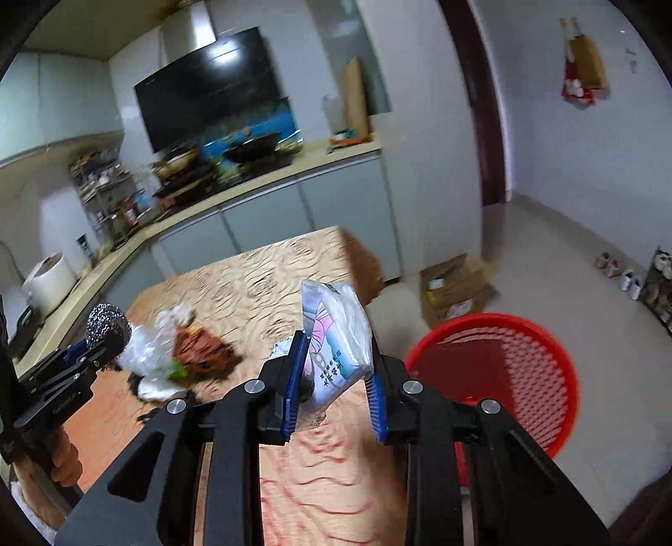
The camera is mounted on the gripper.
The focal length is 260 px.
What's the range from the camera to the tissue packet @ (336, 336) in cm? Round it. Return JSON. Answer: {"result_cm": 9}
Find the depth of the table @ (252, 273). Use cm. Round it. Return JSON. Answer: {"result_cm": 53}
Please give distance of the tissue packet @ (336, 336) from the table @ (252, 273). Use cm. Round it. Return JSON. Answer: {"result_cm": 47}
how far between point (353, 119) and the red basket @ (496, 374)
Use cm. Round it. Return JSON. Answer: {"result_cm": 117}
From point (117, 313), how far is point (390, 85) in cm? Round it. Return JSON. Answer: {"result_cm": 91}
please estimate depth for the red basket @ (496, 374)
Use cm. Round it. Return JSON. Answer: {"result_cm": 30}
